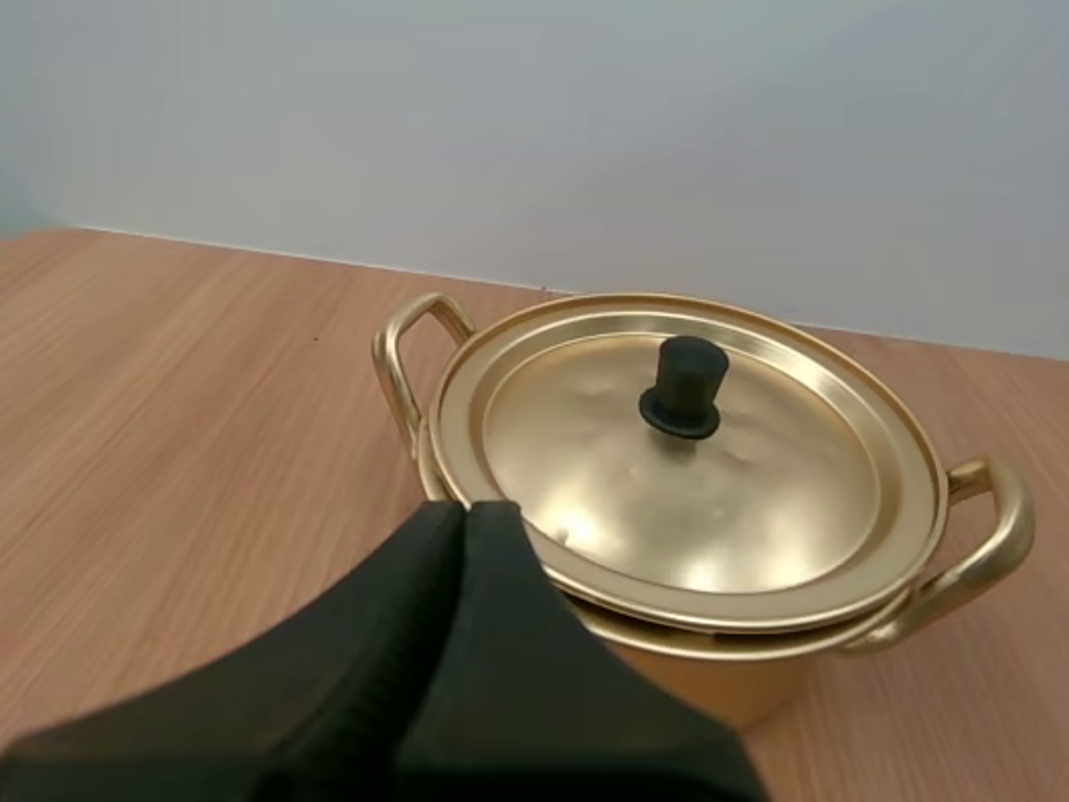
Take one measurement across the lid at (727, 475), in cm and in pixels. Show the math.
True size ≈ 16.0 cm
Edge pixels: (442, 380), (933, 544)
Size in pixels = √((933 − 442)² + (544 − 380)²) = 518 px
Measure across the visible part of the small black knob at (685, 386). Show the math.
True size ≈ 3.0 cm
Edge pixels: (674, 433), (697, 339)
Size in pixels = √((697 − 674)² + (433 − 339)²) = 97 px
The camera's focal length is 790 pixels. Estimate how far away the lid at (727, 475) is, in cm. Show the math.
Distance = focal length × true size / size in pixels = 790 × 16.0 / 518 = 24.4 cm
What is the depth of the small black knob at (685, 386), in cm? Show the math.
Distance = focal length × true size / size in pixels = 790 × 3.0 / 97 = 24.4 cm
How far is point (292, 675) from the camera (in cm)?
6.5
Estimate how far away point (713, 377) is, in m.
0.24
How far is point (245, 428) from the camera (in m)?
0.35
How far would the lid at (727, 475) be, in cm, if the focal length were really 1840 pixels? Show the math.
Distance = focal length × true size / size in pixels = 1840 × 16.0 / 518 = 56.8 cm
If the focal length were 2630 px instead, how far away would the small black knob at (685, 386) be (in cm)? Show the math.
Distance = focal length × true size / size in pixels = 2630 × 3.0 / 97 = 81.3 cm
